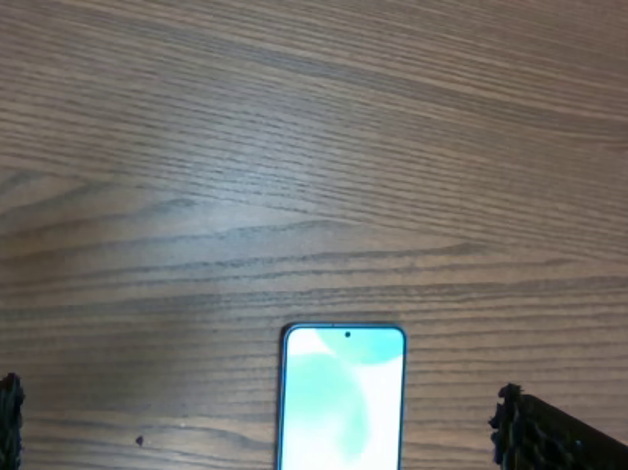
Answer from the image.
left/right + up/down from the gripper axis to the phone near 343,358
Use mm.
You'd move 46 millimeters to the right and 116 millimeters down.
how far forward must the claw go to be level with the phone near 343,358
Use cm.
About 15.7 centimeters along the axis.
